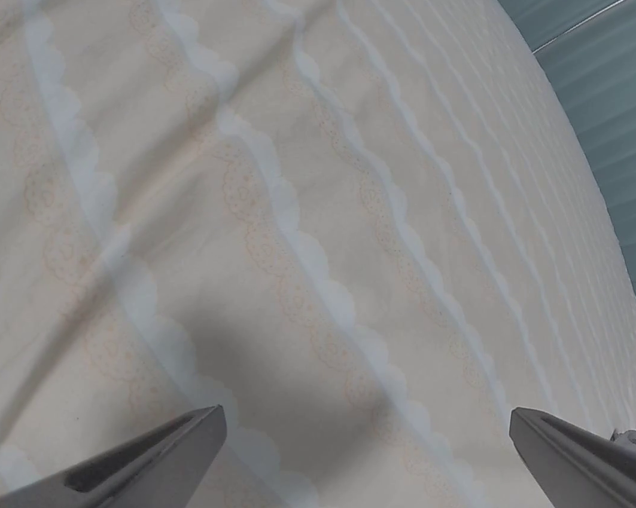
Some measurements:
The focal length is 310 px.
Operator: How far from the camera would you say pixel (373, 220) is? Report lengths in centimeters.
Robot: Around 18.4 cm
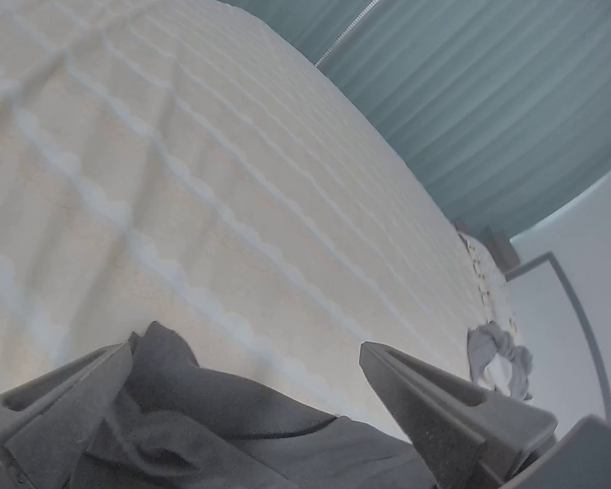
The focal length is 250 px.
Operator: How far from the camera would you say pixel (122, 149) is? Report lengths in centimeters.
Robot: Around 14.2 cm
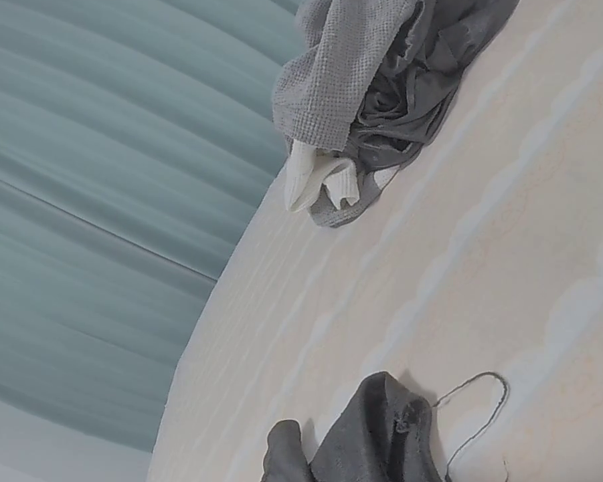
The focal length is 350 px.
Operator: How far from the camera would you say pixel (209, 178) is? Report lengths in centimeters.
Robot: Around 159.7 cm
